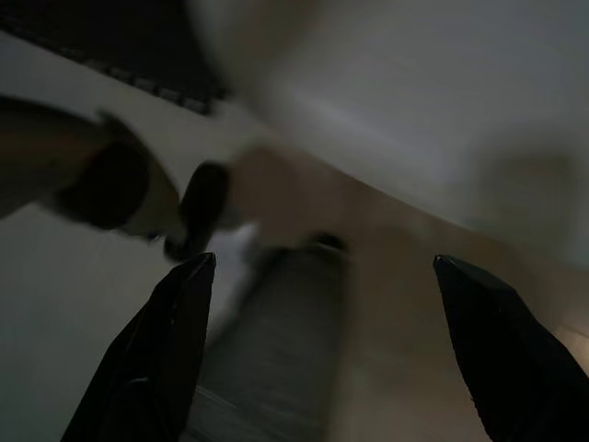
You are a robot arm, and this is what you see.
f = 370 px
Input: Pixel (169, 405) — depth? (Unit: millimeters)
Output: 74
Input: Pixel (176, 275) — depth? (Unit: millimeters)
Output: 93
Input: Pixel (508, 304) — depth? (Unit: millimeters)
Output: 81
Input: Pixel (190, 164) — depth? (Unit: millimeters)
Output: 677
